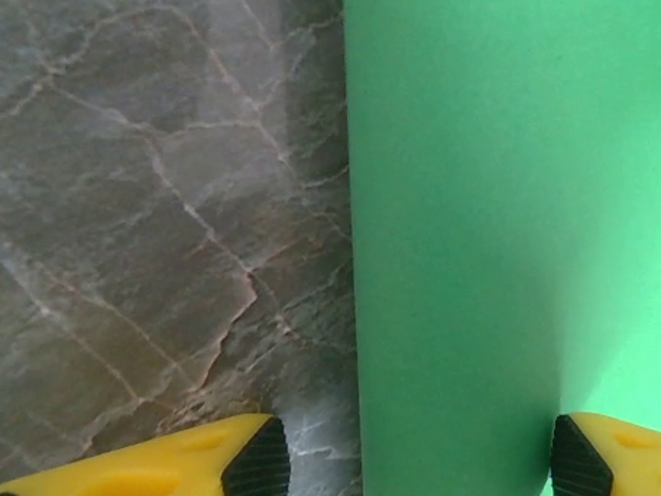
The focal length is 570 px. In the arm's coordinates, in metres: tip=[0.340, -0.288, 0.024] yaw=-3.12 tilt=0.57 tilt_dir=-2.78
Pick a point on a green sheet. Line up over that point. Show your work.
Green sheet: at (569, 149)
Where the gripper would land: (403, 423)
Offset right in the image ≈ 0.030 m
Offset up in the image ≈ 0.044 m
Image right, in the arm's axes = (cos(yaw), sin(yaw)) = (cos(-3.12), sin(-3.12)) = (-1.000, -0.022)
Image up, in the arm's axes = (-sin(yaw), cos(yaw)) = (0.022, -1.000)
Move = offset right × image right + offset up × image up = 0.030 × (-1.000, -0.022) + 0.044 × (0.022, -1.000) = (-0.029, -0.045) m
Target = tip + move = (0.340, -0.288) + (-0.029, -0.045) = (0.311, -0.333) m
Length of the move = √((-0.029)² + (-0.045)²) = 0.054 m
Lined up to begin with (within 0.02 m)? 0.054 ≥ 0.02, so no
